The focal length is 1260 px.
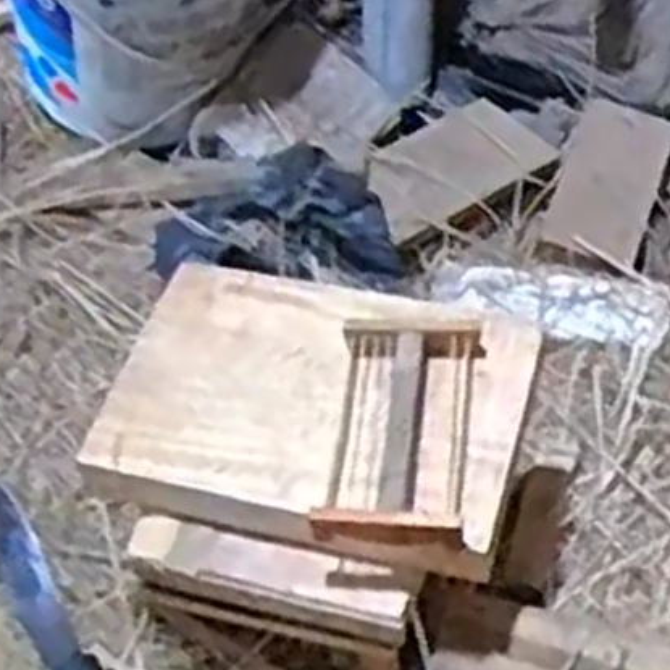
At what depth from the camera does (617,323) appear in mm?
1128

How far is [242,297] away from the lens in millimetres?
925

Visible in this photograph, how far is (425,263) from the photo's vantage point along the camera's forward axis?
3.870 ft

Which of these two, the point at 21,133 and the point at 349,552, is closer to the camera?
the point at 349,552

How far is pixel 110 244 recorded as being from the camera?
3.964 feet

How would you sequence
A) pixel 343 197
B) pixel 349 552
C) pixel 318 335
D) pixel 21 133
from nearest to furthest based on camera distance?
pixel 349 552 < pixel 318 335 < pixel 343 197 < pixel 21 133

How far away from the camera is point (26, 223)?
1.194 meters

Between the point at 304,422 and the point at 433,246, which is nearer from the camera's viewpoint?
the point at 304,422

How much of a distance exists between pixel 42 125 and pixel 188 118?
157 millimetres

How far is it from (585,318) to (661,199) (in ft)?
0.687

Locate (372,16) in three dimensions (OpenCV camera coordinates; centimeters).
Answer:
(3.9, -33.4, 130.0)

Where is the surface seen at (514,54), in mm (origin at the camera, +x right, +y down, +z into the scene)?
(196, -308, 1355)

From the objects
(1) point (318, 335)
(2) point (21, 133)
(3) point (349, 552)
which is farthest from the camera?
(2) point (21, 133)

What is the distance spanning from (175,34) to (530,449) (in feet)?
1.703

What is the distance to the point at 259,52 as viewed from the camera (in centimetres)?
129.5

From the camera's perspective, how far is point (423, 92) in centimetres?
133.0

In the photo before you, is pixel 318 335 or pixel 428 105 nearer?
pixel 318 335

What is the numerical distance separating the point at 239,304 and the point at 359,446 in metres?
0.149

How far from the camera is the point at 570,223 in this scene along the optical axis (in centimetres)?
122.1

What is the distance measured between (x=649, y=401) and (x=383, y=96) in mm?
441

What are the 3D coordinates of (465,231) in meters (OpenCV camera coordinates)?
(0.127, -0.100, 1.206)

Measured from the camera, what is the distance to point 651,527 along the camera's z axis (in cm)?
99.5

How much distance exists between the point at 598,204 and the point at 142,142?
0.465m
